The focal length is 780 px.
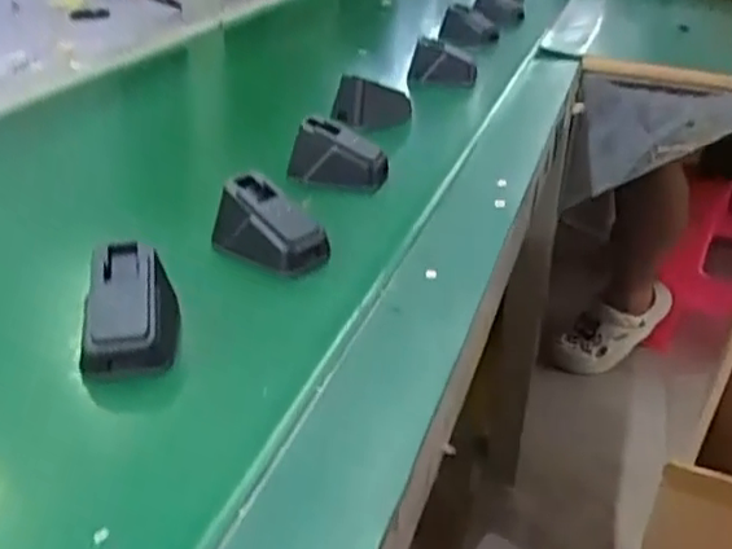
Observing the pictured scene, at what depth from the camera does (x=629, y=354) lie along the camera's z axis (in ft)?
4.976

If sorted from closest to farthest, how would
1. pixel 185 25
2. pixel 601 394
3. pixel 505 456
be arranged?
pixel 185 25 → pixel 505 456 → pixel 601 394

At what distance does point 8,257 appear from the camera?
0.927 m

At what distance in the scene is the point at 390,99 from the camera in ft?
2.365

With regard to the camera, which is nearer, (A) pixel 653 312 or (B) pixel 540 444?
(B) pixel 540 444

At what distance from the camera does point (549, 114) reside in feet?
2.419

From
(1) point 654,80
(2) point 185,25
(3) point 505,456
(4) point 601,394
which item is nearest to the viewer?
(1) point 654,80

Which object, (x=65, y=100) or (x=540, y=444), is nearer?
(x=65, y=100)

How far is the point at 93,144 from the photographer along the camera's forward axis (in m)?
0.970

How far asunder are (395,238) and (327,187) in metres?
0.064

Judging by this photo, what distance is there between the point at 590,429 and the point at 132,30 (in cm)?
97.2

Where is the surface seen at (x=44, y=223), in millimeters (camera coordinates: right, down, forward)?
(-385, -61, 935)

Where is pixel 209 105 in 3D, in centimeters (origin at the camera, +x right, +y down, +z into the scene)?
(-21.0, -22.6, 104.2)

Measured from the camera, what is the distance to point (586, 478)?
4.230 feet

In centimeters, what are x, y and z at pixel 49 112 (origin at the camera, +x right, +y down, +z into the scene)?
(-37.5, -19.3, 92.5)

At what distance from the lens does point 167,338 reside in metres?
0.371

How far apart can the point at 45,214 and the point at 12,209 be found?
0.128 feet

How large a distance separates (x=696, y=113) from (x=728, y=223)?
948mm

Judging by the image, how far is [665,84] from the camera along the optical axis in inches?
33.67

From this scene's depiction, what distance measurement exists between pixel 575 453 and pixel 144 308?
1.091 metres

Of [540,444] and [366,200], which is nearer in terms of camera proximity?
[366,200]

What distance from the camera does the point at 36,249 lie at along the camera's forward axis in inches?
36.95

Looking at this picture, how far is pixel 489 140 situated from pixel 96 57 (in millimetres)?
702
